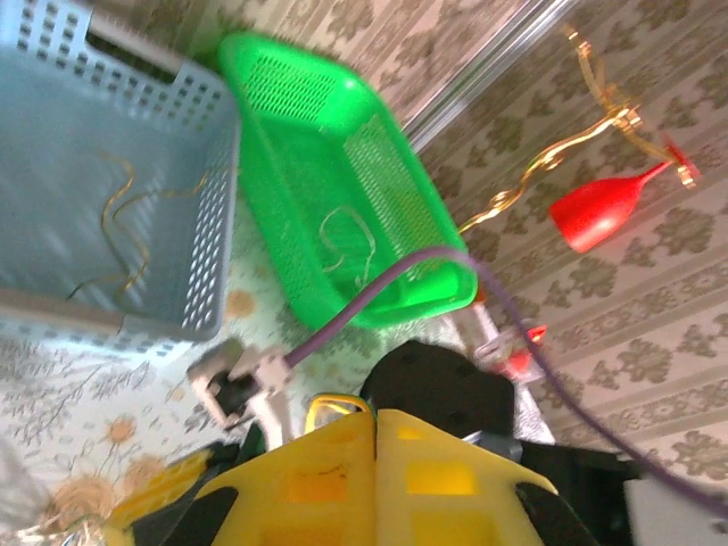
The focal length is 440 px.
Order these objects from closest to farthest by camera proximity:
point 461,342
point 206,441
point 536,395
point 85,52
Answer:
point 206,441 → point 85,52 → point 461,342 → point 536,395

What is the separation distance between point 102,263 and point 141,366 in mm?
94

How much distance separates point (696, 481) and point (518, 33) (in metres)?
0.716

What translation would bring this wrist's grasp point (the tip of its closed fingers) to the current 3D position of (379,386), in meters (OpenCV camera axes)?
(0.003, 0.017, 0.110)

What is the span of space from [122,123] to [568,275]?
0.649 m

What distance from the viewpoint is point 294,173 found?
0.584m

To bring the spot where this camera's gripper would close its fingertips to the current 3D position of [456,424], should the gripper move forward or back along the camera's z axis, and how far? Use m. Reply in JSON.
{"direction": "forward", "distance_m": 0.094}

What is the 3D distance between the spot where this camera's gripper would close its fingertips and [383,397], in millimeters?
107

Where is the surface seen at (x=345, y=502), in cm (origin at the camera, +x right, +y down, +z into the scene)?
(-0.3, 3.1, 6.1)

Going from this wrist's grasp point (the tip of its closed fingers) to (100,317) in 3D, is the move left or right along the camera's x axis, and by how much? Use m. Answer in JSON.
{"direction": "left", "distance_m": 0.166}

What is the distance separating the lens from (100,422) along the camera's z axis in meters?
0.315

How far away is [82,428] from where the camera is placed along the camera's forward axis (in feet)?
1.006

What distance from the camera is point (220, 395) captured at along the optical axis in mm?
224

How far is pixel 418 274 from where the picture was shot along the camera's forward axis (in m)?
0.606

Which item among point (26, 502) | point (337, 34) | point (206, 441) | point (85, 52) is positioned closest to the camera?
point (26, 502)

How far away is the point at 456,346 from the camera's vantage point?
0.638 meters

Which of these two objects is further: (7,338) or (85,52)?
(85,52)

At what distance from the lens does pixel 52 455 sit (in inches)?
11.37

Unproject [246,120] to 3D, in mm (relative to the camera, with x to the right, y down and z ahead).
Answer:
(-122, -155, 444)

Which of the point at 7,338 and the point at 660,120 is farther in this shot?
the point at 660,120

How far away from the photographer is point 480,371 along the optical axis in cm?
20.9

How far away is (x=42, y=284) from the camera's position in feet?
1.089

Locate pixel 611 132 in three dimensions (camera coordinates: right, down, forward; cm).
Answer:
(36.1, -20.9, 65.1)

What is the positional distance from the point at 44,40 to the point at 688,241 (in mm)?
775

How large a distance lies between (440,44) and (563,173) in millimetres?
281

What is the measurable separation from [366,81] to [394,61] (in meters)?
0.051

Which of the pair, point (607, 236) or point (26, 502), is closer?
point (26, 502)
